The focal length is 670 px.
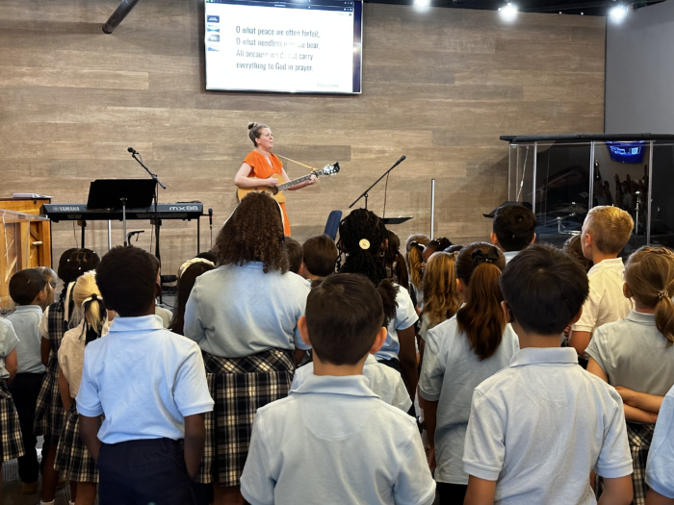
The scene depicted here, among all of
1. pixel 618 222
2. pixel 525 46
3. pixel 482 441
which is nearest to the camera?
pixel 482 441

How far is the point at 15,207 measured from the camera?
5332mm

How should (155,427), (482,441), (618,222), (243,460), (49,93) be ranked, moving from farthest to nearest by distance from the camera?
(49,93) > (618,222) > (243,460) > (155,427) > (482,441)

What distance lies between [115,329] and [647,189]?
7.06 meters

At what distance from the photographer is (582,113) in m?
9.27

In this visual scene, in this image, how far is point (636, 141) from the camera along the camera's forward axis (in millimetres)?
7453

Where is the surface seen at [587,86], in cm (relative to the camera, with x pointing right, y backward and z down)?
(348, -926, -231)

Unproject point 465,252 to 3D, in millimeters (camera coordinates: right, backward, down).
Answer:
(430, -2232, 0)

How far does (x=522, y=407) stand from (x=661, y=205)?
7.00m

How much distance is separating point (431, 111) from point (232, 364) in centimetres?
711

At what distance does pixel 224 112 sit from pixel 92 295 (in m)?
6.05

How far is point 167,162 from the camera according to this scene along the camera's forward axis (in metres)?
7.93

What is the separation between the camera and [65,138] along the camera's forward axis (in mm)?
7629

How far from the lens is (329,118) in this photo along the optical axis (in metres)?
8.41

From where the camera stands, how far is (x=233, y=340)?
214 centimetres

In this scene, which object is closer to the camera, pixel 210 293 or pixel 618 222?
pixel 210 293

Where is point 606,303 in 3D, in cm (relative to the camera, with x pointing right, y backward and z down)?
(100, -248, 19)

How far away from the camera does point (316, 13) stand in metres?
8.15

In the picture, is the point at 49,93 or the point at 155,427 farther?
the point at 49,93

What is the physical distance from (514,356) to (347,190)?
7219mm

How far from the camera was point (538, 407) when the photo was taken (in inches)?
53.2

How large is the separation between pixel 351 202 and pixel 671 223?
3.75m

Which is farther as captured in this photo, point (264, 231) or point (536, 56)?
point (536, 56)
